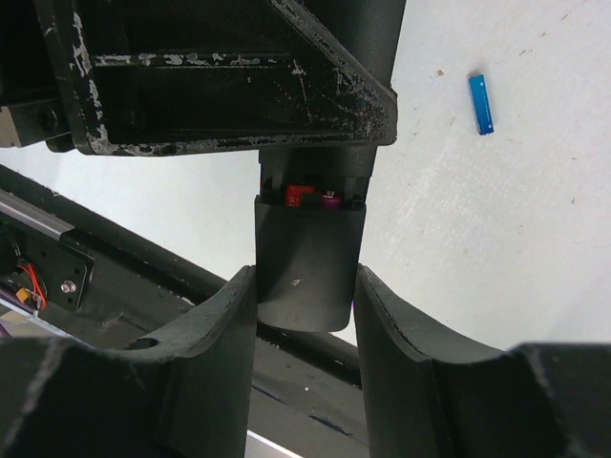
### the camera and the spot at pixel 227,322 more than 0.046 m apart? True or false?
True.

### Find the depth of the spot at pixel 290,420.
40.7 cm.

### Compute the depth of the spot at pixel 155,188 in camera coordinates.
35.1 cm.

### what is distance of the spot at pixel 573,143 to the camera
27.7 cm.

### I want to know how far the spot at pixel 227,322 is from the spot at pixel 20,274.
41.8 cm.

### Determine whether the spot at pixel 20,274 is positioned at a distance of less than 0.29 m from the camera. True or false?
False.

